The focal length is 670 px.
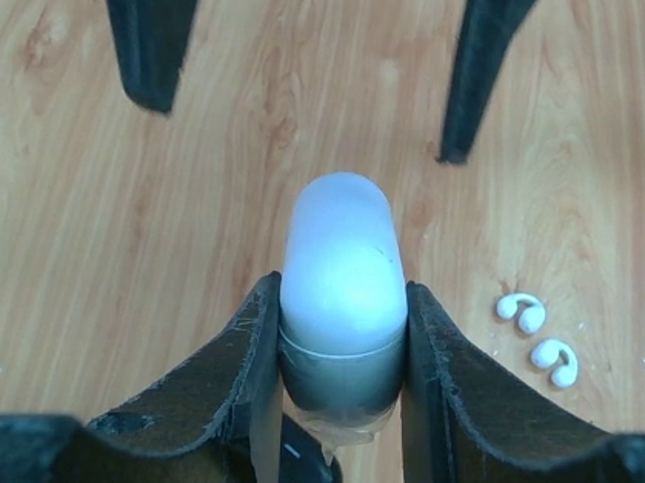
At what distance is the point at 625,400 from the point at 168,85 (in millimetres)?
337

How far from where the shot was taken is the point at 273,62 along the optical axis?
0.472 m

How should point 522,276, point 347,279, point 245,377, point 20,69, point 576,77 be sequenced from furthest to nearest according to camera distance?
point 20,69
point 576,77
point 522,276
point 347,279
point 245,377

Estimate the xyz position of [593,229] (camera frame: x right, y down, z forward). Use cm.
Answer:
(17.0, -0.7, 41.0)

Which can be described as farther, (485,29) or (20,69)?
(20,69)

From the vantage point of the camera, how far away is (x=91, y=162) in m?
0.453

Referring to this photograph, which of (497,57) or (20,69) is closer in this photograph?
(497,57)

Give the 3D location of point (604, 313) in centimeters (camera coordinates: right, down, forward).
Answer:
(16.8, 4.3, 39.1)

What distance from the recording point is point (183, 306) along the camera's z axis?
1.350ft

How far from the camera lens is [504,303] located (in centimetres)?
39.0

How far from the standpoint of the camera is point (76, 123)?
46.5cm

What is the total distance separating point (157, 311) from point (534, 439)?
1.195 ft

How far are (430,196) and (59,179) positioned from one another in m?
0.246

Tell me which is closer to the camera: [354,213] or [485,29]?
[485,29]

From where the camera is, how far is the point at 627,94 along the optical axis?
443mm

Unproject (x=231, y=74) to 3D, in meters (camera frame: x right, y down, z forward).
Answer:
(-0.064, -0.119, 0.471)

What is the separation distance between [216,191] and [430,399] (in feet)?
1.187

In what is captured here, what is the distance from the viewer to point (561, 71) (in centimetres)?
45.3

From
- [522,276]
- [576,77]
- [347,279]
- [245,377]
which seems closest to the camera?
[245,377]

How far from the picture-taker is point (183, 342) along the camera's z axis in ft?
1.323

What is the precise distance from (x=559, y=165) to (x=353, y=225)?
1.119 ft

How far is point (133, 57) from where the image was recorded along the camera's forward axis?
0.401ft

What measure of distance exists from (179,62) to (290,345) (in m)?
0.063
